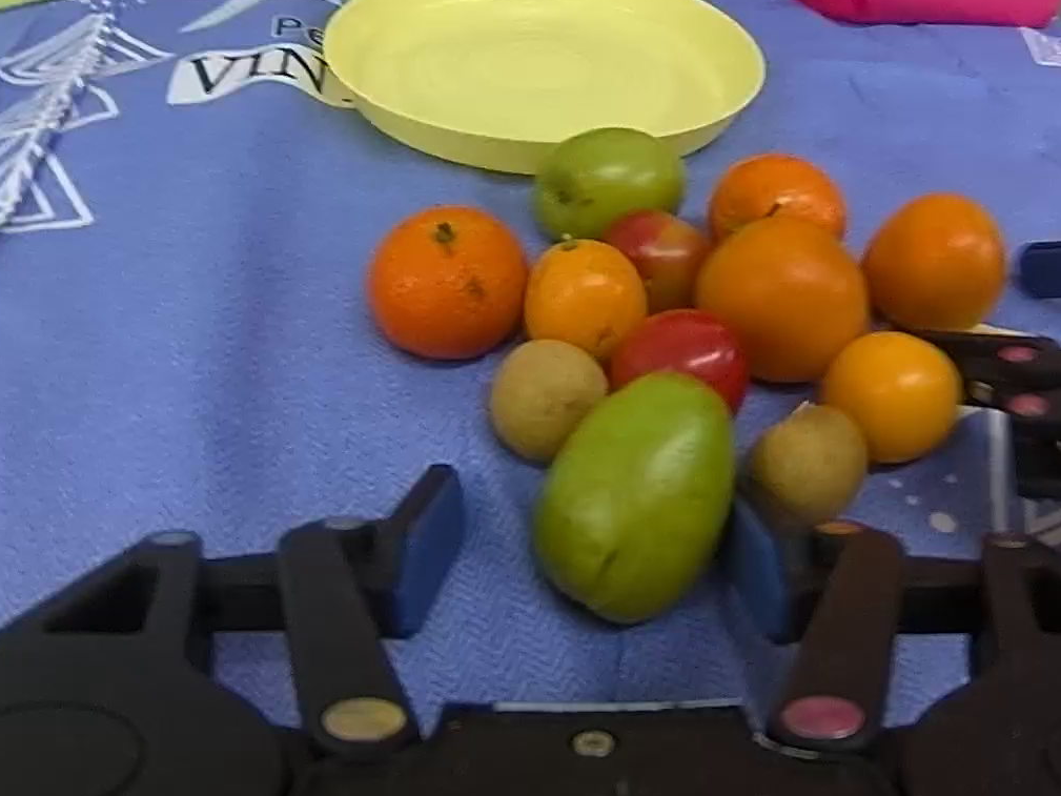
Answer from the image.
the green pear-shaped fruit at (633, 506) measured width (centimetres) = 3
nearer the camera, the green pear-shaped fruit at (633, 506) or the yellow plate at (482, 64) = green pear-shaped fruit
